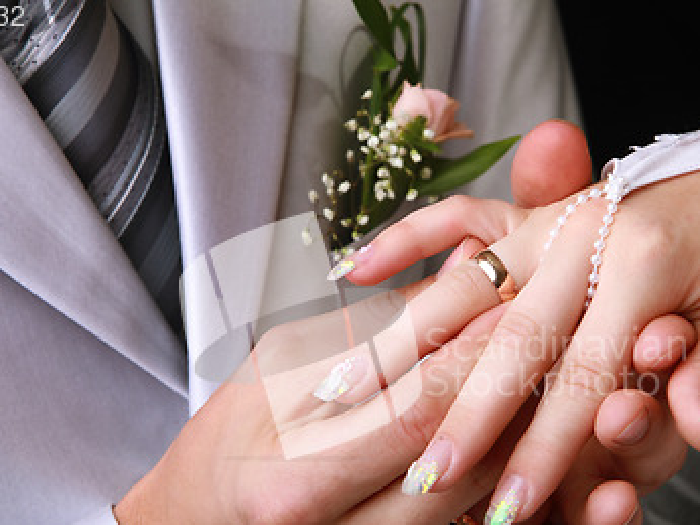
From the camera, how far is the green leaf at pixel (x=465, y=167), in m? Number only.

0.418

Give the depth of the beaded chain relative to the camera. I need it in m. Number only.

0.349

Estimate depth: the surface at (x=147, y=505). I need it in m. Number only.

0.357

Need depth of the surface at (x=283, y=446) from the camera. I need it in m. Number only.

0.320

